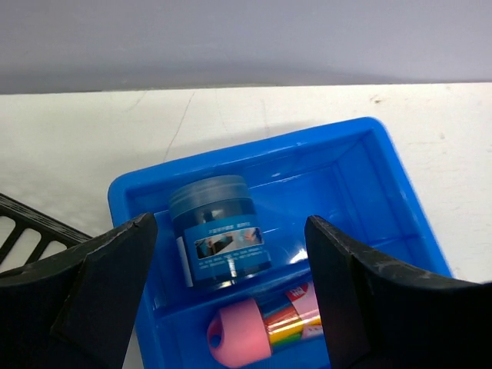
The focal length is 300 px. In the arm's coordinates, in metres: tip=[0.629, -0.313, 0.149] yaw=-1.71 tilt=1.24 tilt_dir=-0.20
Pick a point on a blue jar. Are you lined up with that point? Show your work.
Blue jar: at (219, 231)
Where the gripper would land, going straight down: (220, 239)
Offset right in the picture ~ -0.001 m
Offset up in the picture ~ 0.005 m
Picture right, in the arm's axes = (cos(yaw), sin(yaw)) = (cos(-1.71), sin(-1.71)) = (-0.139, -0.990)
Picture up, in the arm's axes = (-sin(yaw), cos(yaw)) = (0.990, -0.139)
Move = offset right * picture right + offset up * picture up = -0.001 * (-0.139, -0.990) + 0.005 * (0.990, -0.139) = (0.005, 0.000) m
New position = tip + move = (0.629, -0.313) + (0.005, 0.000) = (0.634, -0.313) m
Distance to move = sqrt(0.005**2 + 0.000**2) = 0.005 m
Lined up (within 0.02 m)? 0.005 < 0.02, so yes
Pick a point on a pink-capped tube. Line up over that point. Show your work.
Pink-capped tube: at (242, 334)
Where the gripper would land, going straight down: (220, 239)
Offset right in the picture ~ 0.019 m
Offset up in the picture ~ -0.060 m
Picture right, in the arm's axes = (cos(yaw), sin(yaw)) = (cos(-1.71), sin(-1.71)) = (-0.139, -0.990)
Picture up, in the arm's axes = (-sin(yaw), cos(yaw)) = (0.990, -0.139)
Move = offset right * picture right + offset up * picture up = 0.019 * (-0.139, -0.990) + (-0.060) * (0.990, -0.139) = (-0.062, -0.010) m
New position = tip + move = (0.629, -0.313) + (-0.062, -0.010) = (0.567, -0.323) m
Distance to move = sqrt((-0.062)**2 + (-0.010)**2) = 0.063 m
Lined up before the move (within 0.02 m)? 0.063 >= 0.02, so no
